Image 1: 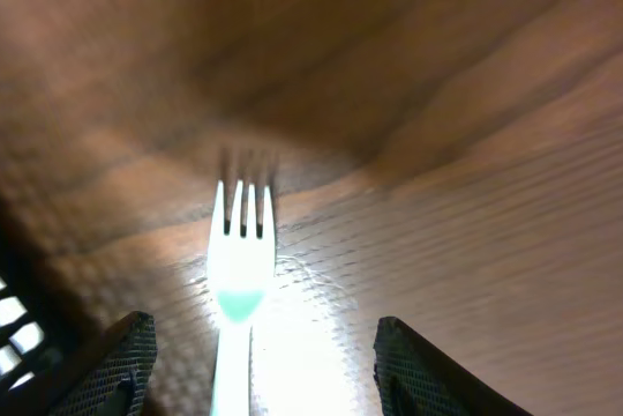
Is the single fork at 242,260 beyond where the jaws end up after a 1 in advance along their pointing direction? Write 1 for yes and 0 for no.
1
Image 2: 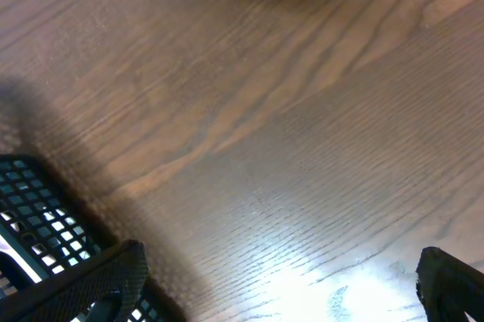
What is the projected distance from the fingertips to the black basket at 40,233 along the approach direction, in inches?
approximately 4.9 in
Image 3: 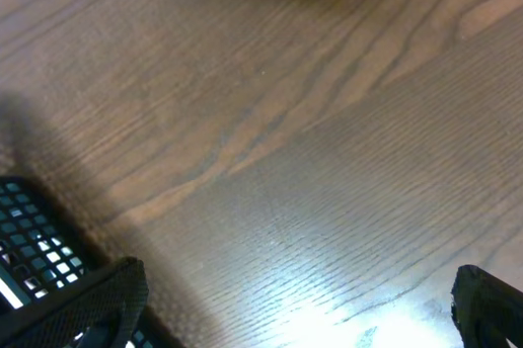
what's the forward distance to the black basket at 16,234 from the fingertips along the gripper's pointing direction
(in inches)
approximately 5.5 in
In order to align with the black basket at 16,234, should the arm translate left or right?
left
